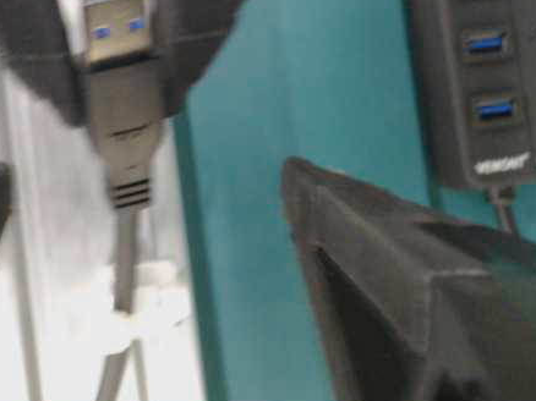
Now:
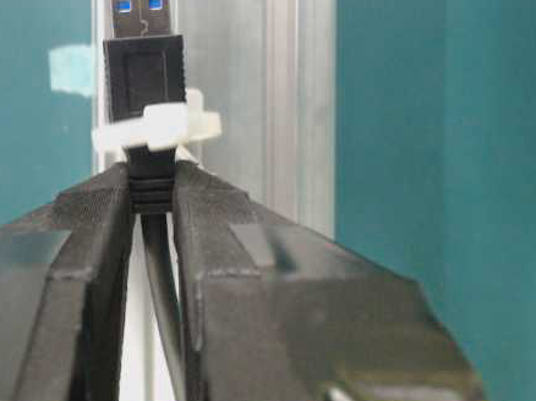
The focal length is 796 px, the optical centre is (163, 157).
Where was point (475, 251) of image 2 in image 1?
[313, 79]
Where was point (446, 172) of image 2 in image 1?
[275, 11]
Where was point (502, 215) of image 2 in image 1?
[333, 45]
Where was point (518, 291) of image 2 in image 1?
[359, 111]
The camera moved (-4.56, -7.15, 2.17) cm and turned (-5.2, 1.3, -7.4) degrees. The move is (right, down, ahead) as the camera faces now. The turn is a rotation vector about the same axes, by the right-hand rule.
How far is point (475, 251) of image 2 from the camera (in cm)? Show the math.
Same point in image 1: (313, 79)
Lens distortion: small
Without the rotation = (313, 79) rotated by (5.2, -1.3, 7.4) degrees = (310, 25)
Disparity in y = 25 − 251 = -226 px
Pixels from centre = 25 − 157 = -132 px
Depth = (focal length × move down − pixels from centre × move ahead) ÷ disparity = (796 × (-7.15) − (-132) × 2.17) ÷ (-226) = (-5691.4 − (-286.44)) ÷ (-226) = -5404.96 ÷ (-226) = 23.9 cm
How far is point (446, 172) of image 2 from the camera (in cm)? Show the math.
Same point in image 1: (275, 11)
Lens distortion: small
Without the rotation = (275, 11) rotated by (5.2, -1.3, 7.4) degrees = (282, -49)
Disparity in y = -49 − 172 = -221 px
Pixels from centre = -49 − 157 = -206 px
Depth = (focal length × move down − pixels from centre × move ahead) ÷ disparity = (796 × (-7.15) − (-206) × 2.17) ÷ (-221) = (-5691.4 − (-447.02)) ÷ (-221) = -5244.38 ÷ (-221) = 23.7 cm
